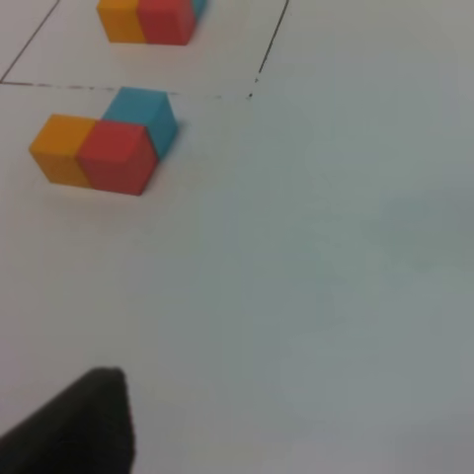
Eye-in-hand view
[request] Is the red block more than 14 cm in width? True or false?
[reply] False
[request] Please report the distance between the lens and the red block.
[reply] 44.7 cm
